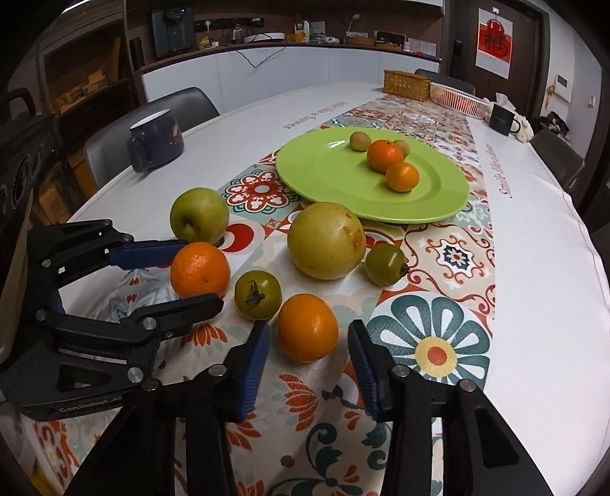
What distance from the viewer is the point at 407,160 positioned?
264mm

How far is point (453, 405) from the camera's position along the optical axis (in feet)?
0.199

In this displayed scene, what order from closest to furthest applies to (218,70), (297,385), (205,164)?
(297,385) < (205,164) < (218,70)

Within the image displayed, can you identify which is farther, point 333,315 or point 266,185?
point 266,185

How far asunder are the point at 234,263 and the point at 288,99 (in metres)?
0.597

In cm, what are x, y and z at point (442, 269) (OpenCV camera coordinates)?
(10.4, 0.5, 16.2)

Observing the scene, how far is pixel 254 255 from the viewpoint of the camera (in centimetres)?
17.6

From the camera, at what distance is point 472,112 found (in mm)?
560

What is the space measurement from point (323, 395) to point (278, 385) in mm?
25

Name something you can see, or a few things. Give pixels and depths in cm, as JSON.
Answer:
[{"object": "patterned runner", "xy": [431, 343], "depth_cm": 12.6}, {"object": "dark mug", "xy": [154, 141], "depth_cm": 27.1}, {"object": "smaller orange fruit", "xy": [307, 328], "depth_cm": 10.8}, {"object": "green tomato", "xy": [257, 293], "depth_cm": 12.6}]

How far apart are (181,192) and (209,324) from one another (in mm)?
189

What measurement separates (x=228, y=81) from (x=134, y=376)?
1.282 m

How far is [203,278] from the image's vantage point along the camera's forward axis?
0.425 feet

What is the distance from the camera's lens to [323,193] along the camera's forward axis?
19.6 centimetres

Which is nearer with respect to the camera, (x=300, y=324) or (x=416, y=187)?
(x=300, y=324)

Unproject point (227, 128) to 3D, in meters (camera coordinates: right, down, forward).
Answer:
(-0.163, -0.270, 0.399)

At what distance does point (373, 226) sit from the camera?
0.193 m

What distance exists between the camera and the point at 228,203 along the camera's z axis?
0.728 feet
